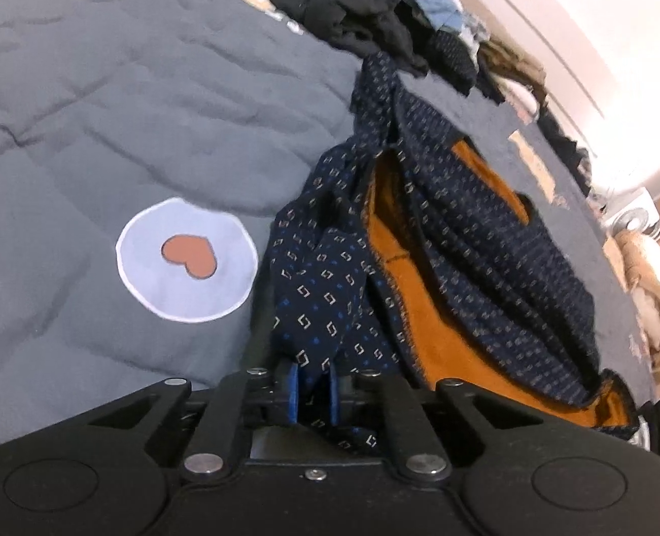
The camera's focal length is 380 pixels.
Point to the grey quilt, then give the depth in inches.
(52,106), 6.2 inches
Find a navy garment. Give the pixel, then the depth in inches.
(483,243), 11.8 inches
